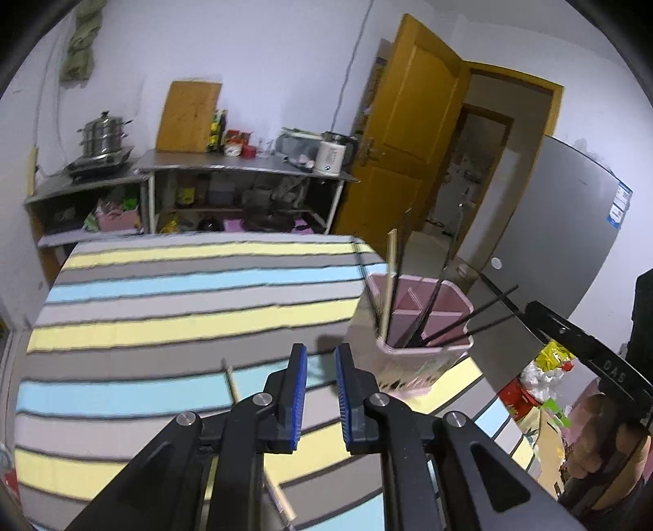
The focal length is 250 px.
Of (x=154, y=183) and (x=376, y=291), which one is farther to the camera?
(x=154, y=183)

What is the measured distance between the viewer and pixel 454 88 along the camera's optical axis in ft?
4.094

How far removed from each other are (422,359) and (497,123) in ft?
11.259

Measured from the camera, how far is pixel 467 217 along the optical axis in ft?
11.293

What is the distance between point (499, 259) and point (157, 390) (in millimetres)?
1258

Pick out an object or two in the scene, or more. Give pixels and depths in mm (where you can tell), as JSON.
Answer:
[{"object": "loose wooden chopstick", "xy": [233, 386], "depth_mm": 272}, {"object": "striped table", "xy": [163, 326], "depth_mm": 303}, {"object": "pink divided holder", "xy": [424, 322], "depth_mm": 283}, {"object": "grey fridge", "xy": [563, 228]}]

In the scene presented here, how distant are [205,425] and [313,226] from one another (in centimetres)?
160.1

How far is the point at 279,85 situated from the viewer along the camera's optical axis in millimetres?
1168

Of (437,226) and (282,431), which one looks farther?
(437,226)

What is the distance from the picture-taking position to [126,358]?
24.2 cm

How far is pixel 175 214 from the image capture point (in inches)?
50.28

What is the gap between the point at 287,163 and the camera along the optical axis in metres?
1.310

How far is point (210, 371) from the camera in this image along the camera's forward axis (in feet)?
0.914

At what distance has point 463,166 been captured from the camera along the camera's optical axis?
121.36 inches

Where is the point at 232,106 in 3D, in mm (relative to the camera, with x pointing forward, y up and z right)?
(1136, 1061, -540)

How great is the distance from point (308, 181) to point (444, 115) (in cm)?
117.6

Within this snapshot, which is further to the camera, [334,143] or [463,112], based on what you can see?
[463,112]

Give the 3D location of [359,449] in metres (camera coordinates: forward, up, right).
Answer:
(0.065, -0.051, 0.011)
